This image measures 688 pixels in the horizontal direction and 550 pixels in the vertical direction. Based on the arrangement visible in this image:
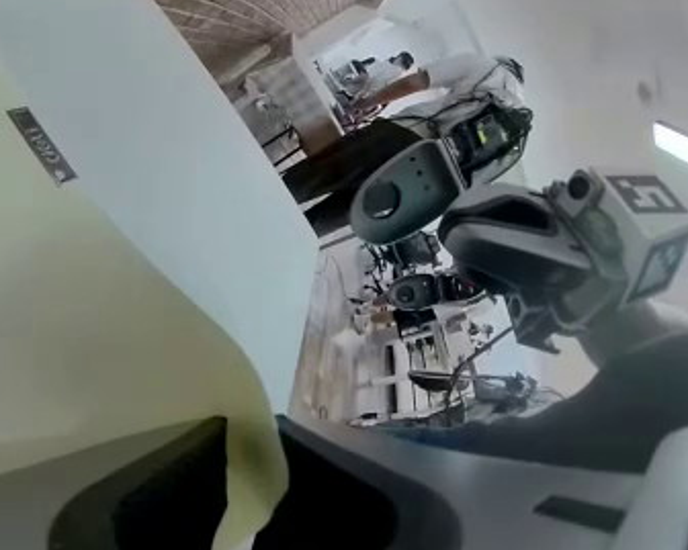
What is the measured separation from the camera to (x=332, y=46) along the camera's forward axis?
220.4 centimetres

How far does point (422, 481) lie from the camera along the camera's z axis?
0.069 metres

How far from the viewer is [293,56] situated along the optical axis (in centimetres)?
114.7

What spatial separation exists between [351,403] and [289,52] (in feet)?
7.988

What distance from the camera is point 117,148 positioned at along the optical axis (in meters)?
0.174

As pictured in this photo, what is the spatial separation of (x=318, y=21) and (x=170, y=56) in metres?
2.230

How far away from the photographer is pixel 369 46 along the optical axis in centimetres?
300.2

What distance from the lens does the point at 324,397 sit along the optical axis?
2130mm

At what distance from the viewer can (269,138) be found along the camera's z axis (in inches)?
93.75

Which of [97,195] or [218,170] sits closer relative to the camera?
[97,195]

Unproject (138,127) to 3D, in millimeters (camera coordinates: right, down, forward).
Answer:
(-162, -127, 201)

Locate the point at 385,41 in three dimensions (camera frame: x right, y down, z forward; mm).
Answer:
(591, -2410, 2915)

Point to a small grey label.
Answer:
[39,144]

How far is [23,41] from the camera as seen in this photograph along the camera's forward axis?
104 millimetres

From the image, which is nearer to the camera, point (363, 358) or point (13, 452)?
point (13, 452)

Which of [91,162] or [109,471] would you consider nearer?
[109,471]

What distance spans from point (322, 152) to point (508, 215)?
4.159ft

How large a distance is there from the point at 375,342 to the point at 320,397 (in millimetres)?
1242
